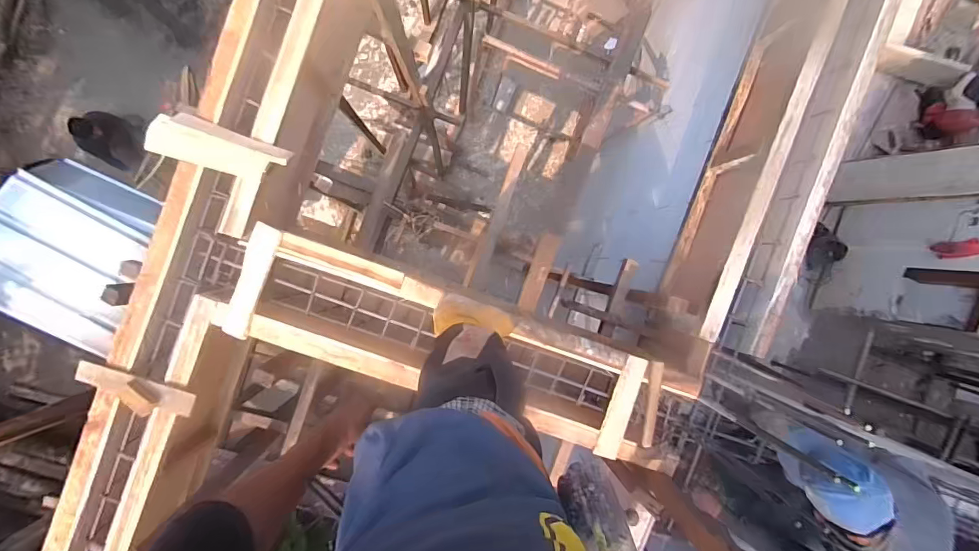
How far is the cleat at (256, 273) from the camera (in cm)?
130.5
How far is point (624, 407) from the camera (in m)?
1.433
